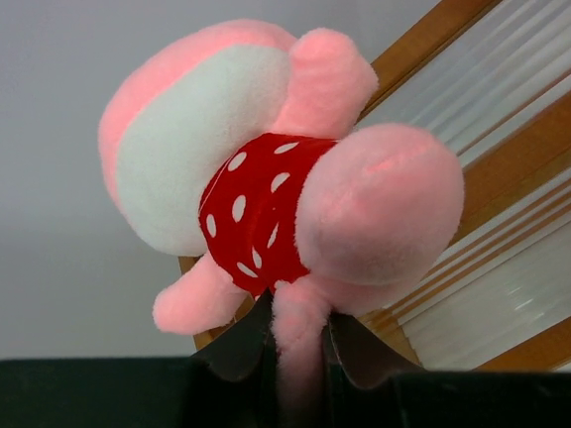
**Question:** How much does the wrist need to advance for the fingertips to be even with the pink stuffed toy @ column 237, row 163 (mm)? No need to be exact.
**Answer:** Only counting the approach direction, the pink stuffed toy @ column 237, row 163 is forward of the fingertip plane by 21 mm.

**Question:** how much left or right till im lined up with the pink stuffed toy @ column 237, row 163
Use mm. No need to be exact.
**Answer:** The sideways correction needed to align the end effector with the pink stuffed toy @ column 237, row 163 is 22 mm left.

